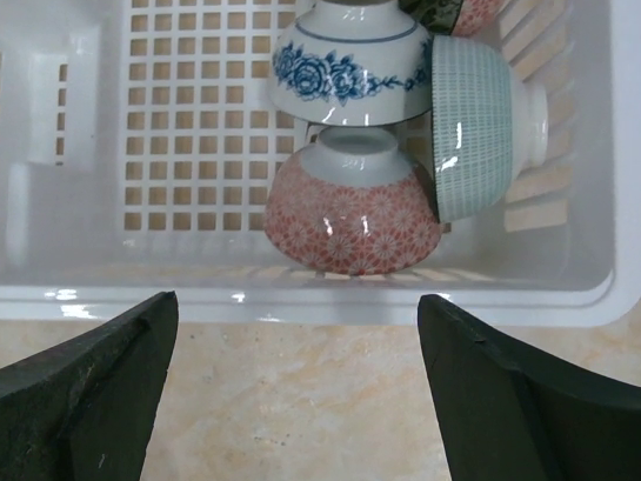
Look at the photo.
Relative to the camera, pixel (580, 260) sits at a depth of 23.3 centimetres.
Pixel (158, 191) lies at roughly 35.9 centimetres from the camera.
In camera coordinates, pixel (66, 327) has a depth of 36.3 centimetres.
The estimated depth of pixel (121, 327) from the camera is 10.7 centimetres.
